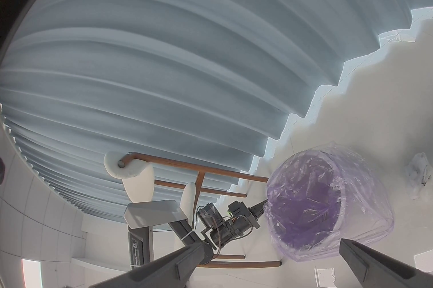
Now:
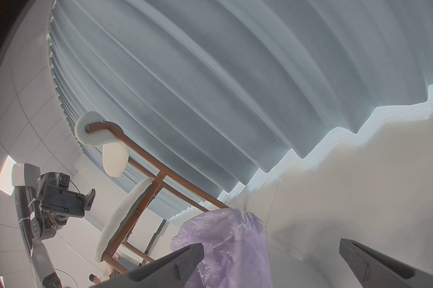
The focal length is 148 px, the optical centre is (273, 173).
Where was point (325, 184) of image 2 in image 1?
[330, 127]
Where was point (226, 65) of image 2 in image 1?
[227, 65]
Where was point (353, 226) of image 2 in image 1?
[360, 143]
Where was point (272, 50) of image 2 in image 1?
[258, 43]
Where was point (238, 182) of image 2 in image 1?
[255, 157]
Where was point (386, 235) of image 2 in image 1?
[380, 140]
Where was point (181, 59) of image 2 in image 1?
[177, 72]
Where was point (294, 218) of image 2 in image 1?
hidden
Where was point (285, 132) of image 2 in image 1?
[285, 101]
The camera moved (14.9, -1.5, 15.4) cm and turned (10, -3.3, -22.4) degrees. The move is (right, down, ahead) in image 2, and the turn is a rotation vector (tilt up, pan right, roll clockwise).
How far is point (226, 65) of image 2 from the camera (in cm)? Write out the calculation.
Match in image 1: (227, 65)
Lens distortion: too large to triangulate
Depth ≈ 37.9 cm
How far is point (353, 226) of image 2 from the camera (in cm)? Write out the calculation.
Match in image 1: (360, 143)
Lens distortion: too large to triangulate
Depth ≈ 28.9 cm
